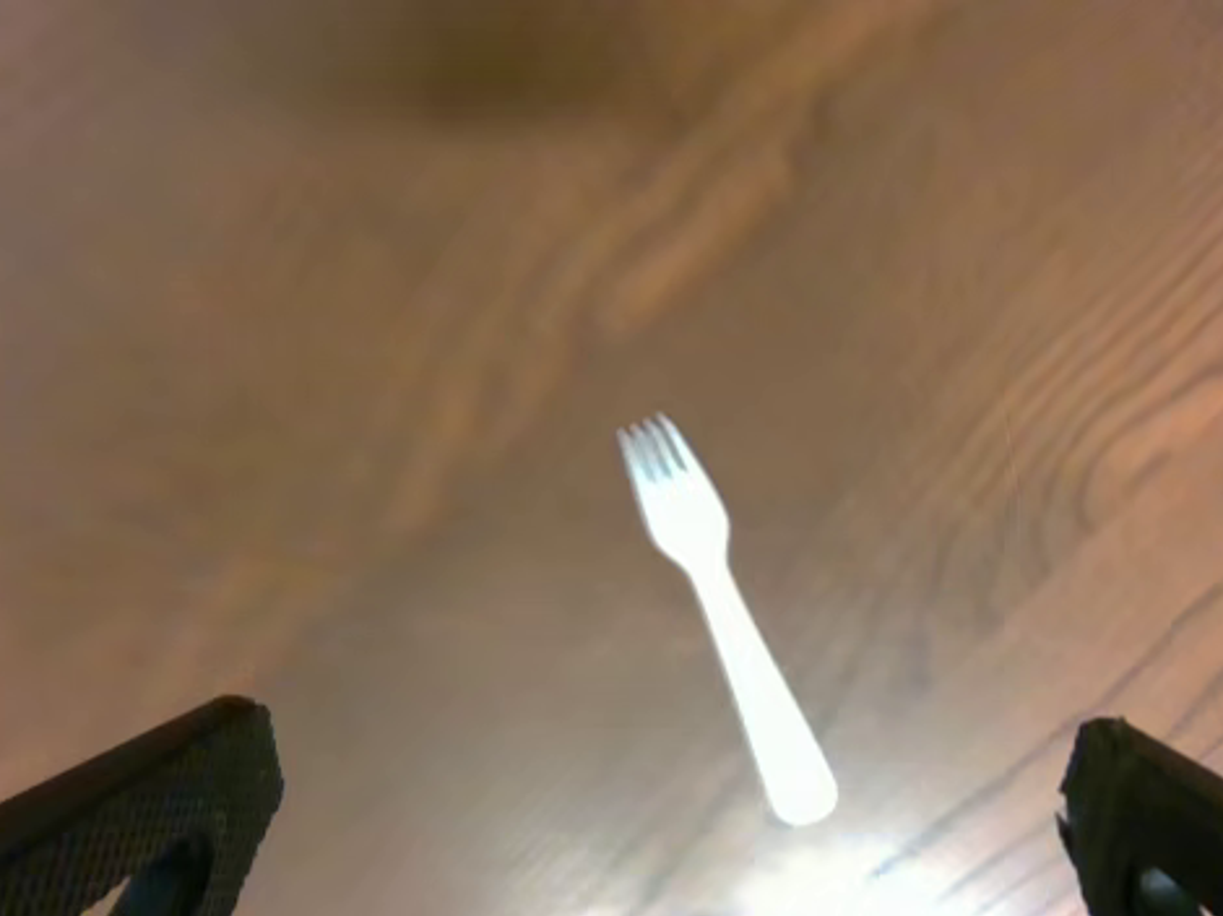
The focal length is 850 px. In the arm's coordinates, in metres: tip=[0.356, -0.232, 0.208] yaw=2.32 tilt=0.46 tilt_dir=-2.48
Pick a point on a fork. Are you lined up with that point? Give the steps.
Fork: pixel (680, 503)
Going straight down, the gripper lands at: (639, 579)
Offset right in the image ≈ 0.015 m
Offset up in the image ≈ 0.028 m
Image right, in the arm's axes = (cos(yaw), sin(yaw)) = (cos(2.32), sin(2.32)) = (-0.681, 0.732)
Image up, in the arm's axes = (-sin(yaw), cos(yaw)) = (-0.732, -0.681)
Move = offset right × image right + offset up × image up = 0.015 × (-0.681, 0.732) + 0.028 × (-0.732, -0.681) = (-0.031, -0.008) m
New position = tip + move = (0.356, -0.232) + (-0.031, -0.008) = (0.325, -0.240) m
Length of the move = √((-0.031)² + (-0.008)²) = 0.032 m
Lined up (within 0.02 m)? 0.032 ≥ 0.02, so no
